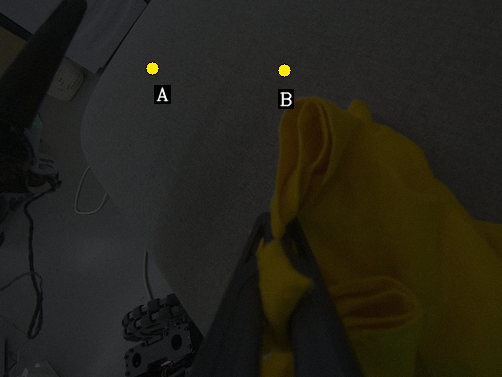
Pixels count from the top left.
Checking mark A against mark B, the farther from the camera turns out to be mark A.
